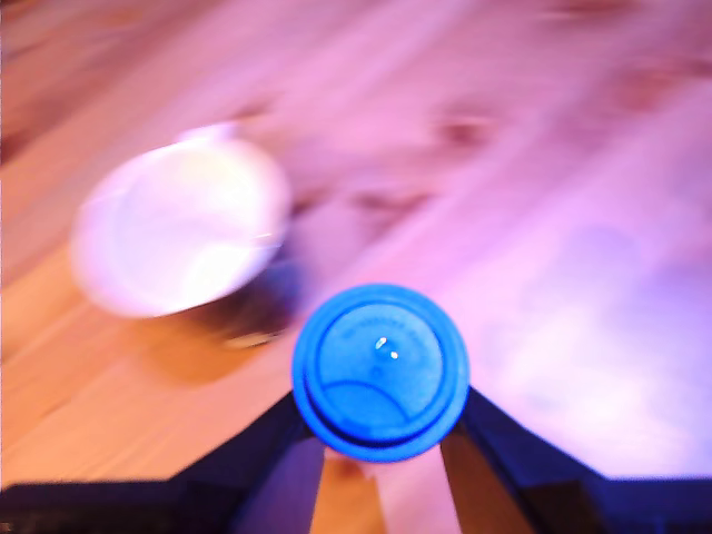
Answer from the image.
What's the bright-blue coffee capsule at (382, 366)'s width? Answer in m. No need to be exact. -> Roughly 0.03 m.
